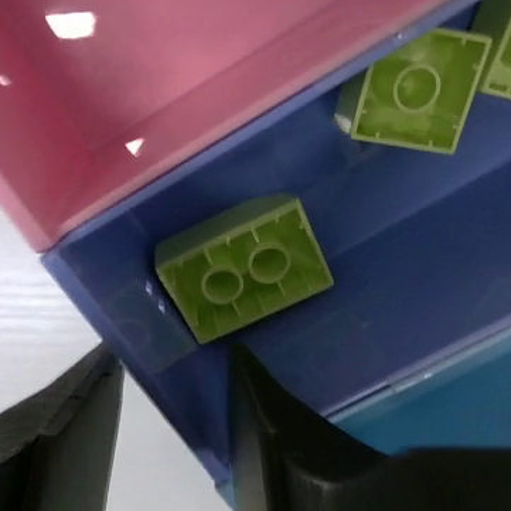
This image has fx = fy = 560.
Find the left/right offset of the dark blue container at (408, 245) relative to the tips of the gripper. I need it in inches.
2.9 right
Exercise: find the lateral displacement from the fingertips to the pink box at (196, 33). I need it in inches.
0.2 right
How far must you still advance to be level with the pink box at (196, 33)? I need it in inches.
3.1
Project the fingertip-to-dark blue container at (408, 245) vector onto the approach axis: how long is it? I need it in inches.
1.7
